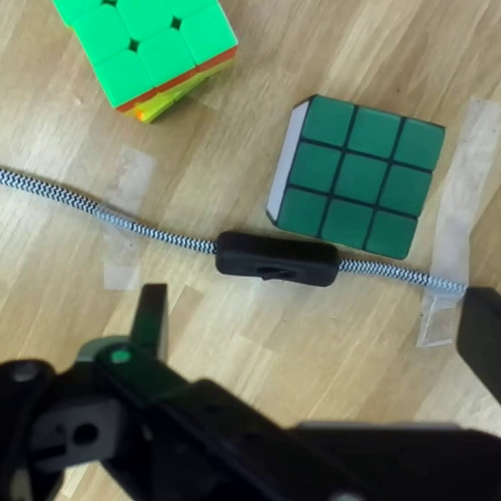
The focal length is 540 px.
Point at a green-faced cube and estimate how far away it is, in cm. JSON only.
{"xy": [359, 157], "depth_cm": 21.1}
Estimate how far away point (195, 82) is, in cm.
24.7
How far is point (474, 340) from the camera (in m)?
0.153
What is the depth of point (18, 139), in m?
0.269
